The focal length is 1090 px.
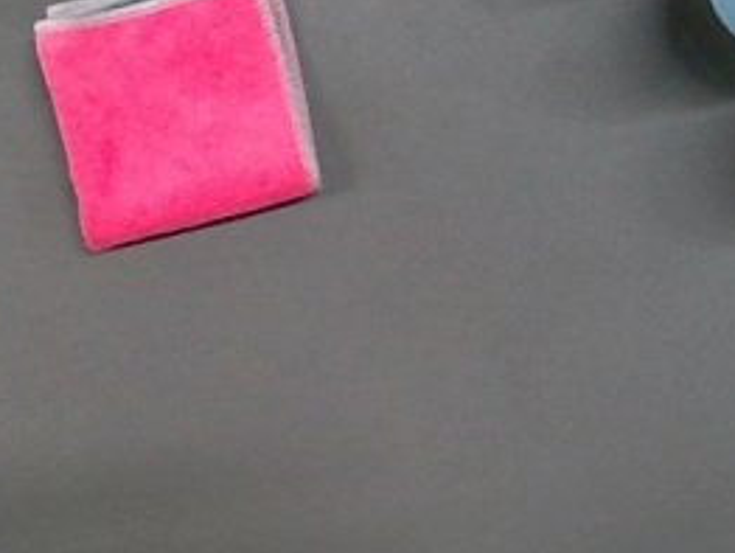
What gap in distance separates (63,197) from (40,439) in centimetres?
12.9

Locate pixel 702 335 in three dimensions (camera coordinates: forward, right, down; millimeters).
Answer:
(573, 165, 30)

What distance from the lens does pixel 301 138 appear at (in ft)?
1.75

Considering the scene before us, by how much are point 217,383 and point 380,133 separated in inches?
5.98

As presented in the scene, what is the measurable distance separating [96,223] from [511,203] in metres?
0.21

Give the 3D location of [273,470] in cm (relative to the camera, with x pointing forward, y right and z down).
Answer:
(56.7, -5.0, 10.1)

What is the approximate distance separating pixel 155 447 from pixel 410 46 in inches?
9.56

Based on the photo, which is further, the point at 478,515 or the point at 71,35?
the point at 478,515

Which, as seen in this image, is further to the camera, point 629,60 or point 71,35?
point 629,60

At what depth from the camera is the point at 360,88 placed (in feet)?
1.80

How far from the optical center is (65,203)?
54.4cm

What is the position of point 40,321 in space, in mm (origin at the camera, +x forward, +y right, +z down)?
(550, -171, 24)

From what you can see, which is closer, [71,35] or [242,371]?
[71,35]

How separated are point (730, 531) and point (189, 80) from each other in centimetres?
35.8

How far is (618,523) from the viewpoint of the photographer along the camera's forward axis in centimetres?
58.1

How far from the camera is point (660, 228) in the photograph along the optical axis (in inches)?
22.29

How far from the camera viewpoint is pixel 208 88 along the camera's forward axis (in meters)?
0.52

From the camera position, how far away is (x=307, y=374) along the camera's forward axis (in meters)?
0.56

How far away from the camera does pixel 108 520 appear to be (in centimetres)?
56.5

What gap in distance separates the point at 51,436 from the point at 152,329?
0.262 feet

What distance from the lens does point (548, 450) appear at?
57.5 cm
